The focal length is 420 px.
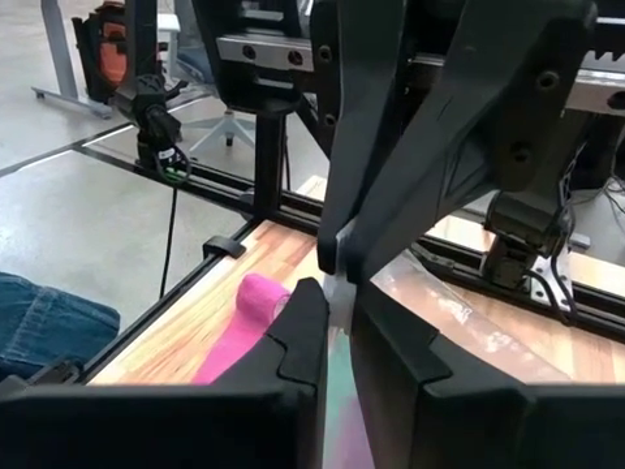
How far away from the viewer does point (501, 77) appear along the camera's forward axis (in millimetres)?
103

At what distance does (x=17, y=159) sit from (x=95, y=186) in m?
0.551

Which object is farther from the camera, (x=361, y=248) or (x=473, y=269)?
(x=473, y=269)

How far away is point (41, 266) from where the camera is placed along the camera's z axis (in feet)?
5.168

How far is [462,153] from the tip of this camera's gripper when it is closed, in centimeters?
5.6

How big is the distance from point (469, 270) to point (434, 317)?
0.125 metres

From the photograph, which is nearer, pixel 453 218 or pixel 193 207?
pixel 453 218

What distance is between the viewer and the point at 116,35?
270.5 cm

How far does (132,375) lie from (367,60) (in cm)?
41.9

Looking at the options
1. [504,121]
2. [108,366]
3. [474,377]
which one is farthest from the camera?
[108,366]

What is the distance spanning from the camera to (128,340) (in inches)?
18.28

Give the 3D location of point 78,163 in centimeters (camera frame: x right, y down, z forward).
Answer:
(-130.0, -39.5, 227.0)

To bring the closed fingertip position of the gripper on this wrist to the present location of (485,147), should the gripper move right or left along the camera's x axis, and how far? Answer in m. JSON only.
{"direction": "right", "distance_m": 0.047}

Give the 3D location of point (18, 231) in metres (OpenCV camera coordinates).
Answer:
(-1.260, -0.014, 1.738)

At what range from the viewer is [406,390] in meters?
0.065

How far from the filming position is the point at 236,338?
18.98 inches

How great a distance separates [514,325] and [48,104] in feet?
10.996

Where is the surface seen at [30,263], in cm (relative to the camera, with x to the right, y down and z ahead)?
(-110.0, 11.5, 158.3)

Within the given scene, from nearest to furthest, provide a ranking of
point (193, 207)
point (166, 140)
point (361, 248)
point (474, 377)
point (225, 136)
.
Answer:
point (474, 377), point (361, 248), point (166, 140), point (193, 207), point (225, 136)

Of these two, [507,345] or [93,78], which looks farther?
[93,78]

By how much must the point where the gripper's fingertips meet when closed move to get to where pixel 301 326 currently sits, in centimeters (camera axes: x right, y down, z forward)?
(-0.8, -0.1, -3.4)

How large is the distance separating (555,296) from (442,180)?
1.795 feet

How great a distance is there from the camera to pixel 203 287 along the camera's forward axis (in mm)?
552

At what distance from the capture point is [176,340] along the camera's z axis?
0.474m

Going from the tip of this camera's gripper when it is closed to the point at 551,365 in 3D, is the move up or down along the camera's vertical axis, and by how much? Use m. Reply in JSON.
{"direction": "down", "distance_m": 0.135}

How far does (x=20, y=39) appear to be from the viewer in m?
4.191

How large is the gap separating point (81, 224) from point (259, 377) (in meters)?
2.036
